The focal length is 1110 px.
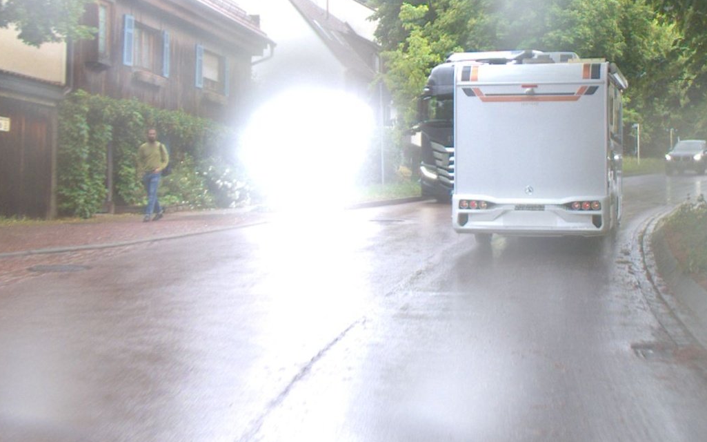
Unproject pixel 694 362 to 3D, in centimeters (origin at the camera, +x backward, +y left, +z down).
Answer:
(-800, -247, 97)

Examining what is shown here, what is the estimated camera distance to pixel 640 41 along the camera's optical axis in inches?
1878

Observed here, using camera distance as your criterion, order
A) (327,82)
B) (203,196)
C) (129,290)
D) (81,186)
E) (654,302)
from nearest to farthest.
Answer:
1. (654,302)
2. (129,290)
3. (81,186)
4. (203,196)
5. (327,82)

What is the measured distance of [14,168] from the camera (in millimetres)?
22234

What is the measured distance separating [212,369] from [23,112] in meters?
16.0

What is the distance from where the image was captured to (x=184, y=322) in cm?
990

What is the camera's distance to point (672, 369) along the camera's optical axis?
7.78m

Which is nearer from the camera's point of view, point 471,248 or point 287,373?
point 287,373

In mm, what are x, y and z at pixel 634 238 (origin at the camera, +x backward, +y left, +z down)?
(-17867, -4554, 282)

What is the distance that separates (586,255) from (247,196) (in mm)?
15769

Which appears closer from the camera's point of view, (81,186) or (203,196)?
(81,186)

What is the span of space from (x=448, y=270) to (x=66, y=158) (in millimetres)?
12406

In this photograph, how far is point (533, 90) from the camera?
15.2 metres

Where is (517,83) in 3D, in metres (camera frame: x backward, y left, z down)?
(-15.28, -2.27, -1.82)

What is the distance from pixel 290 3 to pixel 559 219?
34.5 meters

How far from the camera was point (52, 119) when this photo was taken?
927 inches

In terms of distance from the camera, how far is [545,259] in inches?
600

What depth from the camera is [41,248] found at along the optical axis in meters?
16.7

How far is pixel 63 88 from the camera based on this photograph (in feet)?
78.3

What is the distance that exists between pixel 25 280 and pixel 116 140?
13.7 meters

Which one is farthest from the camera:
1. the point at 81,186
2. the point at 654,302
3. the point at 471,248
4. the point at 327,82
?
the point at 327,82

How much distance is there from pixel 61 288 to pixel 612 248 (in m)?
7.31

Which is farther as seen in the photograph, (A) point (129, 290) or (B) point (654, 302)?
(A) point (129, 290)
